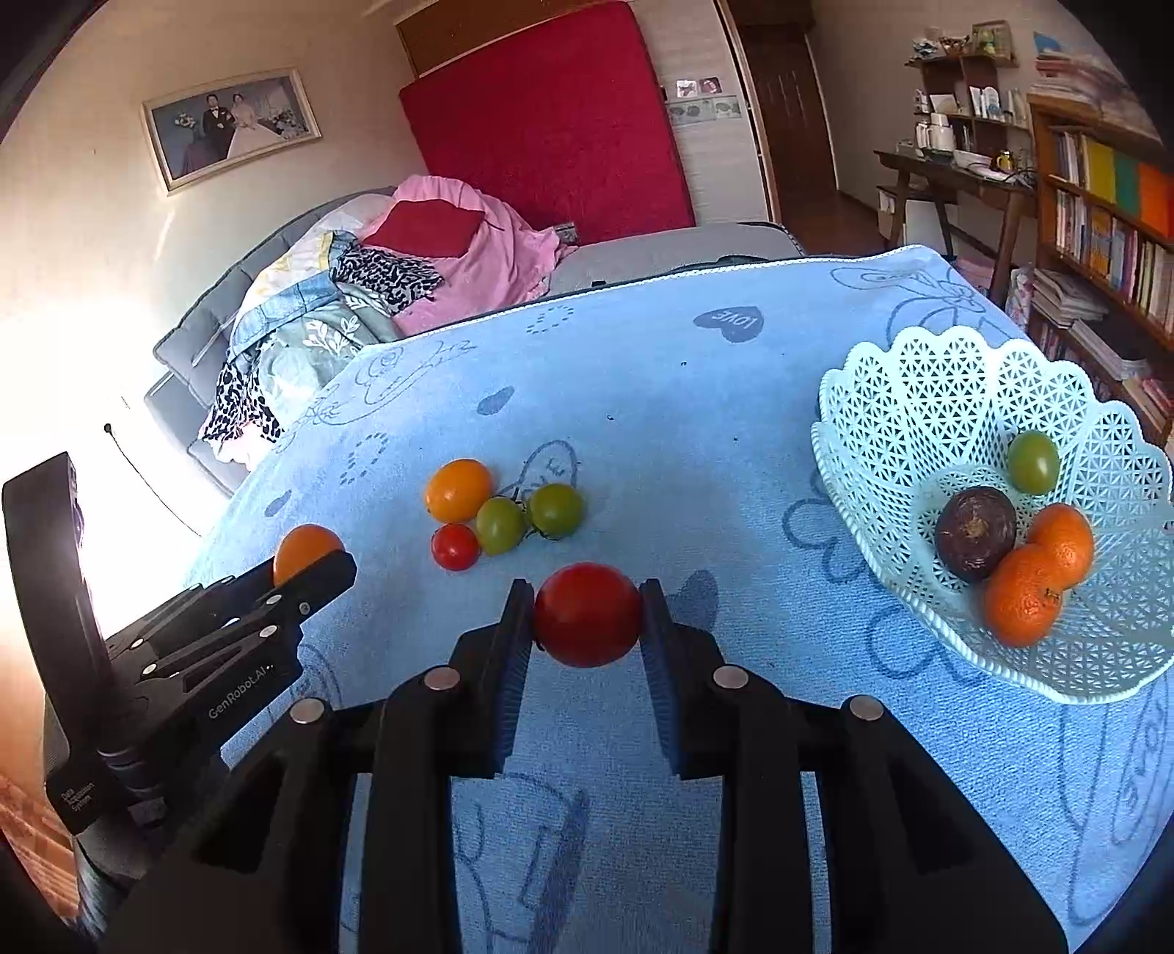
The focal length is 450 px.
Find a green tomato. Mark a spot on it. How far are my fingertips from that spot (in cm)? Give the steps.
Where the fingertips would meet: pixel (585, 606), depth ≈ 12.9 cm
Green tomato: pixel (556, 505), depth ≈ 23.5 cm
Ahead = object depth - fingertip depth = 23.5 - 12.9 = 10.6 cm
Right of the fingertips ≈ -1.4 cm
Down from the fingertips ≈ -2.4 cm
Distance = √(ahead² + right² + down²) = √(10.6² + (-1.4)² + (-2.4)²) = 11.0 cm
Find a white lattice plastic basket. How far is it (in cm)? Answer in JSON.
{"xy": [923, 419], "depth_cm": 19.5}
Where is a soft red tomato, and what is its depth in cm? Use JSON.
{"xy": [588, 614], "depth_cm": 11.0}
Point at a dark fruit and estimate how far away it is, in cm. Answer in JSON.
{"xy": [968, 531], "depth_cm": 13.3}
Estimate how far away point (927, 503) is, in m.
0.176
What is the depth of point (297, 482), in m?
0.380
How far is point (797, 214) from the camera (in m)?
3.174
